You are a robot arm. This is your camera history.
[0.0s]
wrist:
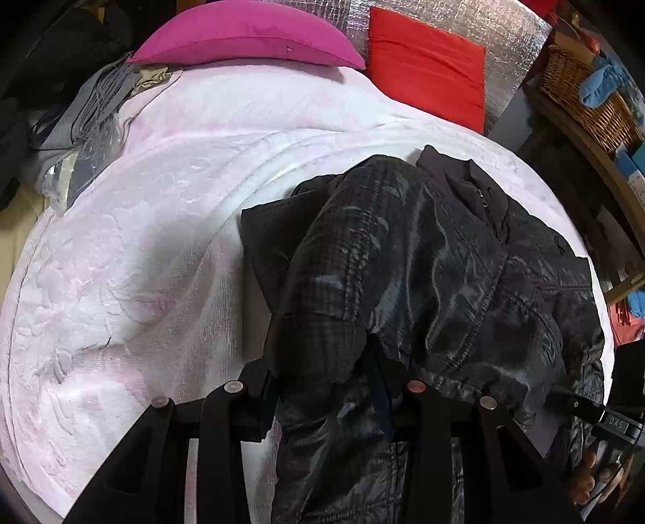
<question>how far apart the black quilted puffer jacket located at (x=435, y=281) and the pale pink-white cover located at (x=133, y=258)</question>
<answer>25.2 centimetres</answer>
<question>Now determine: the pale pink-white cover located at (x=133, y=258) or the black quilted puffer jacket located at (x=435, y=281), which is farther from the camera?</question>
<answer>the pale pink-white cover</answer>
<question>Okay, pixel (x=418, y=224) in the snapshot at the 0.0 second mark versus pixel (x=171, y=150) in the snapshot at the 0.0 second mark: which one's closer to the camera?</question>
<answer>pixel (x=418, y=224) in the snapshot at the 0.0 second mark</answer>
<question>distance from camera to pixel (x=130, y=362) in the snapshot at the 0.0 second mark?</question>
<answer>14.0 centimetres</answer>
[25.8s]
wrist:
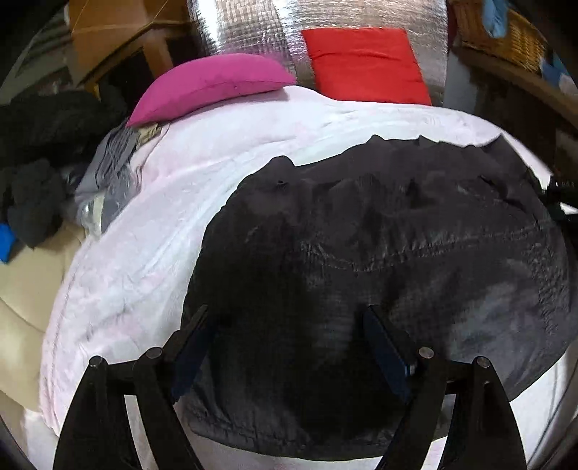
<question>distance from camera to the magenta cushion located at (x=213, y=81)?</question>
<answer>34.4 centimetres</answer>
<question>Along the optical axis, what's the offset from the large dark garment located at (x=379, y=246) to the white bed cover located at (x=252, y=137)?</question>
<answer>26.9 centimetres</answer>
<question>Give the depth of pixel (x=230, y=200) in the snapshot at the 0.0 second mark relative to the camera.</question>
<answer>22.2 centimetres</answer>
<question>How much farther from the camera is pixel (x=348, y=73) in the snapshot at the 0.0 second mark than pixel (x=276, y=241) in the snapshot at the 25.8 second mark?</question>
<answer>20.8 centimetres</answer>
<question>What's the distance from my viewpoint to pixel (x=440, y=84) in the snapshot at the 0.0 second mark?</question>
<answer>46.3 centimetres</answer>
